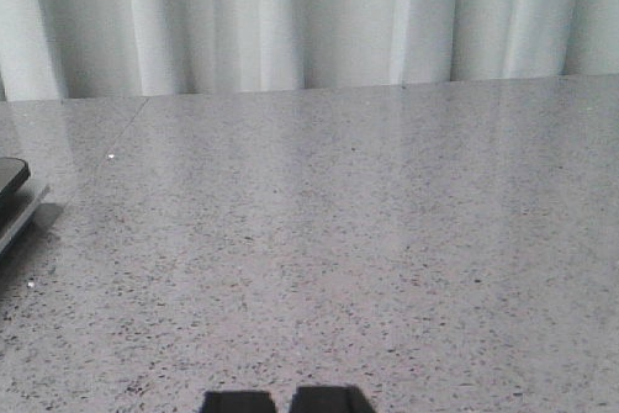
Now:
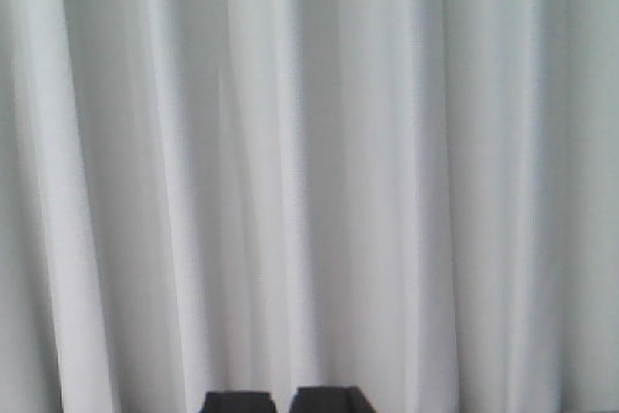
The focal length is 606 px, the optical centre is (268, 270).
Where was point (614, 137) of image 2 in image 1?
out of view
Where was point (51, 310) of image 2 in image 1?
out of view
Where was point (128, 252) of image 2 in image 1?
out of view
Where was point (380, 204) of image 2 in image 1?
out of view
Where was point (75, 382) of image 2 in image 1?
[9, 38]
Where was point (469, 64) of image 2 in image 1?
out of view
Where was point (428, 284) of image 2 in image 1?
out of view
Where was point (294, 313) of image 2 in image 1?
out of view
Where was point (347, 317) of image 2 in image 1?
out of view
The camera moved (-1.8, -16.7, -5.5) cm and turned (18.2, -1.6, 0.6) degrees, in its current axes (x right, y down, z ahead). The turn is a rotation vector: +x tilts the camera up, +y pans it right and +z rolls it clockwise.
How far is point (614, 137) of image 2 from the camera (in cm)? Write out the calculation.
In image 1: out of view, so can't triangulate
Depth by eye ~ 68.8 cm
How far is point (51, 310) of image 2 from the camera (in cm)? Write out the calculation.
In image 1: out of view, so can't triangulate
Depth by eye ~ 78.0 cm
